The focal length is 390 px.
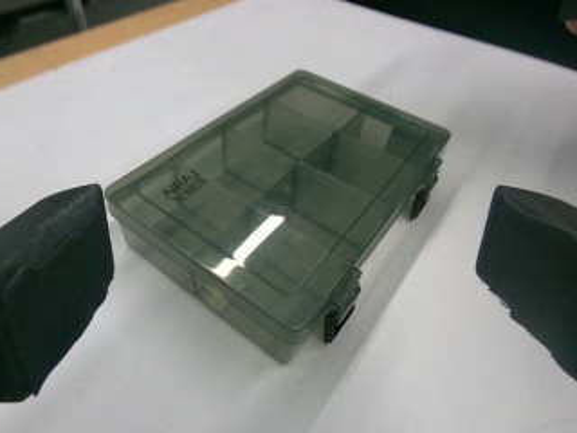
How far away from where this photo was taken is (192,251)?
19.4cm

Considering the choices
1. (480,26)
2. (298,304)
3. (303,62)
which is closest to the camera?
(298,304)

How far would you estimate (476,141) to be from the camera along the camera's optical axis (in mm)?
362

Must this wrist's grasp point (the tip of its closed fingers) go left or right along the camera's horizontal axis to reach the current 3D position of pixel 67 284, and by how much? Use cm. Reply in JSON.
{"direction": "left", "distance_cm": 4.4}

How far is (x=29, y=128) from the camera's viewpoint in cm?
30.8

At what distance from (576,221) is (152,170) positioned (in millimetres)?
210

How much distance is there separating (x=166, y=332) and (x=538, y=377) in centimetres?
19.6

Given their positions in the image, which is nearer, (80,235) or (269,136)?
(80,235)

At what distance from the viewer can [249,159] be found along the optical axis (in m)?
0.263

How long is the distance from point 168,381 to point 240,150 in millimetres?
151

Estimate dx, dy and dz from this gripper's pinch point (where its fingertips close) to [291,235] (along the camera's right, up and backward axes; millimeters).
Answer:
(-3, -4, -96)

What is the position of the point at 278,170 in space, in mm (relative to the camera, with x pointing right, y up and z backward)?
(-7, 29, -250)

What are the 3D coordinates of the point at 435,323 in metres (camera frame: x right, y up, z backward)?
(0.083, -0.061, -0.226)

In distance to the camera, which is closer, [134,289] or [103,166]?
[134,289]

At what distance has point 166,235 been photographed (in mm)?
200

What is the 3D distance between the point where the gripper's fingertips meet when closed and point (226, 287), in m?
0.082

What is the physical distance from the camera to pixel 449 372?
207mm

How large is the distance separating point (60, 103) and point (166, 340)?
255 millimetres

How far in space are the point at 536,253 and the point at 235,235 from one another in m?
0.149

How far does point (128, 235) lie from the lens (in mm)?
229

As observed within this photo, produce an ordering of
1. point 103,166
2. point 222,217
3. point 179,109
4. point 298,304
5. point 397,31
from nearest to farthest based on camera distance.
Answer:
point 298,304, point 222,217, point 103,166, point 179,109, point 397,31

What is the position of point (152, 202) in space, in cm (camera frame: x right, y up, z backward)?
(-7.7, 0.8, -21.7)

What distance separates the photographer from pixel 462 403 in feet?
0.643

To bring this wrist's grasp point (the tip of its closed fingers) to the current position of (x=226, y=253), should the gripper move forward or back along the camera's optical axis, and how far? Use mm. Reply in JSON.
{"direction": "forward", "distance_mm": 83}

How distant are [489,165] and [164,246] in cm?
27.9

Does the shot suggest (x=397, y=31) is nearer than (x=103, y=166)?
No

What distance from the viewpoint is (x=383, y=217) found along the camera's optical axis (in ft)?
0.737
